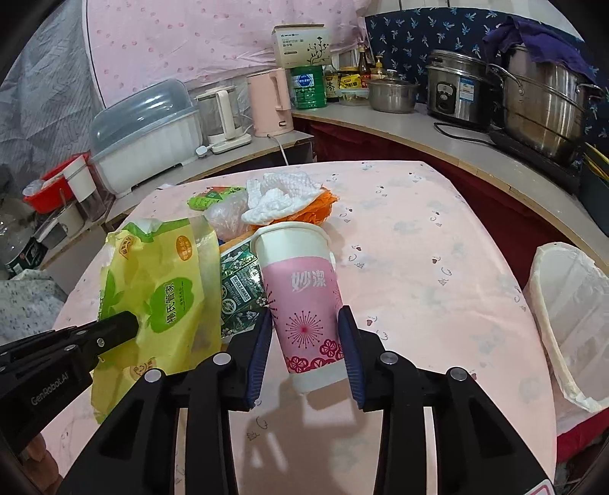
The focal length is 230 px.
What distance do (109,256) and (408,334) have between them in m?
0.238

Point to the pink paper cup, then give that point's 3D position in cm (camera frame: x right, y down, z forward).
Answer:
(301, 289), at (-0.2, 1.6, 11.3)

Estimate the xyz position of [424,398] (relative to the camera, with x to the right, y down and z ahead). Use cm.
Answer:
(4.0, 4.9, 6.2)

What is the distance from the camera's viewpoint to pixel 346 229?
0.282 meters

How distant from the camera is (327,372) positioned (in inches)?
4.22

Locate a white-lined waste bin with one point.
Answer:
[571, 320]

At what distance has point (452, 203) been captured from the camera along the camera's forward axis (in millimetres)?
292

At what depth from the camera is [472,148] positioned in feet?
1.299

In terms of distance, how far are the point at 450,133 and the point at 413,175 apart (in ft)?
0.951

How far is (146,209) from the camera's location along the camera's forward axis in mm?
434

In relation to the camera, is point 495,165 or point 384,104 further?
point 384,104

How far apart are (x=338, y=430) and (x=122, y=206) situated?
74.4cm

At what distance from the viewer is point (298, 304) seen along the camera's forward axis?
0.366ft

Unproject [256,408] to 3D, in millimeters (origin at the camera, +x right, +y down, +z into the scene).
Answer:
(-37, 113, 146)

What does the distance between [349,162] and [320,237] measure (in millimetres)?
345

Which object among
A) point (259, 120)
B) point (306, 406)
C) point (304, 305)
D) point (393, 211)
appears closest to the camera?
point (304, 305)

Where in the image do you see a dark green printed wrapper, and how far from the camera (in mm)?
[240, 286], 179 mm

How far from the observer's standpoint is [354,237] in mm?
269

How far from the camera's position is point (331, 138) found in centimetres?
73.9

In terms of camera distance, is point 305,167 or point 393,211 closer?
point 393,211
